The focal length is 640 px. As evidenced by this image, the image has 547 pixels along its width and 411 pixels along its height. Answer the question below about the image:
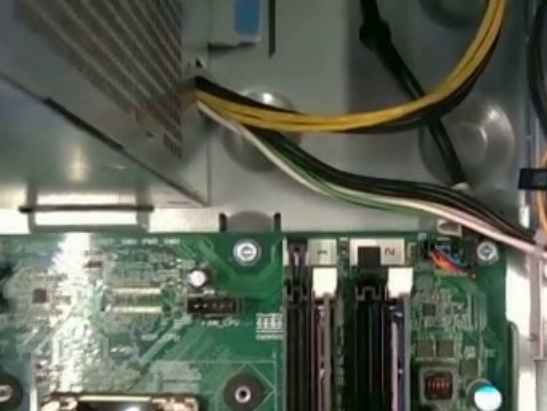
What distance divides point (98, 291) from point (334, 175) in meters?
0.081

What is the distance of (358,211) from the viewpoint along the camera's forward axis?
0.199m

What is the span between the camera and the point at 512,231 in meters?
0.179

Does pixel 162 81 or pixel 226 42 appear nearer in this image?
pixel 162 81

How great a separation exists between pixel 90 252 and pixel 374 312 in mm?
89

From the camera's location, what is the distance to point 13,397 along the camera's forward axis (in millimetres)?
194

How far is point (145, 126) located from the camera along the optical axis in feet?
0.438

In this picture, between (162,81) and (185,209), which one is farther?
(185,209)

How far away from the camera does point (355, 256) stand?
0.188 m

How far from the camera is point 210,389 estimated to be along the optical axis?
0.190m

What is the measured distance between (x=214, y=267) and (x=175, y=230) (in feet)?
0.059

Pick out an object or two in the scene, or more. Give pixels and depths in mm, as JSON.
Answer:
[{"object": "grey perforated power supply", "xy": [87, 2], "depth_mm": 102}, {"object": "glossy green motherboard", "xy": [119, 326], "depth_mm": 195}, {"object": "memory stick", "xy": [318, 387], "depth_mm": 177}]

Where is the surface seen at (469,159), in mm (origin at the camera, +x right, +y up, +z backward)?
(62, 14, -202)

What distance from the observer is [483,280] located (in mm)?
189

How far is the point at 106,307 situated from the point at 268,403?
5.8 cm

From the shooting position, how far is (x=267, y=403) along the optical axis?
0.619 ft

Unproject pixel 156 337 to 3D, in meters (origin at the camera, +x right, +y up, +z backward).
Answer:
(-0.036, -0.041, -0.194)

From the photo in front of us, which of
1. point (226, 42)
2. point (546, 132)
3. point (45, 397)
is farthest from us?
point (226, 42)
